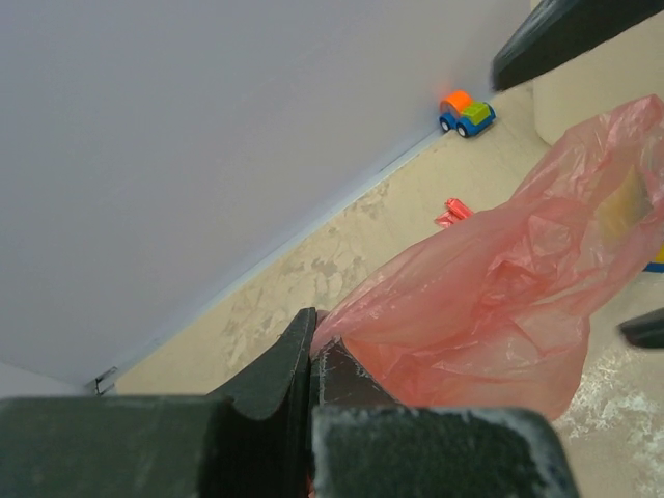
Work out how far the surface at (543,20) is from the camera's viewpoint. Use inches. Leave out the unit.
3.8
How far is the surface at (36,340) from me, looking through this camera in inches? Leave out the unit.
23.7
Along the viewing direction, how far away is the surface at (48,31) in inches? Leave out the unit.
15.9
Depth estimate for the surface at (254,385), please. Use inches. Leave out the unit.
3.1
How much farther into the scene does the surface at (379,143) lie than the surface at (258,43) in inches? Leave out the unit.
7.5
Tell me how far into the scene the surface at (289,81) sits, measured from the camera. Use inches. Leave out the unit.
21.8
